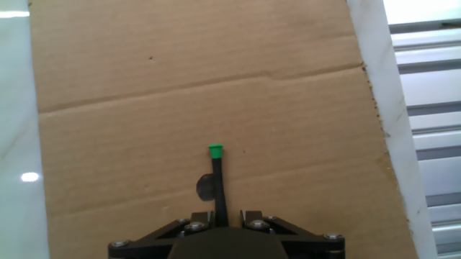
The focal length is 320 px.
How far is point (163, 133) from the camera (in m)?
0.278
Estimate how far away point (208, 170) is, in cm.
27.3
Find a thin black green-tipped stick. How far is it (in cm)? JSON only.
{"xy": [221, 219], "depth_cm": 25.9}
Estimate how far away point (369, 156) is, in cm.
27.9
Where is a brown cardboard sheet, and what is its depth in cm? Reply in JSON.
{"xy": [171, 76], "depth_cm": 28.7}
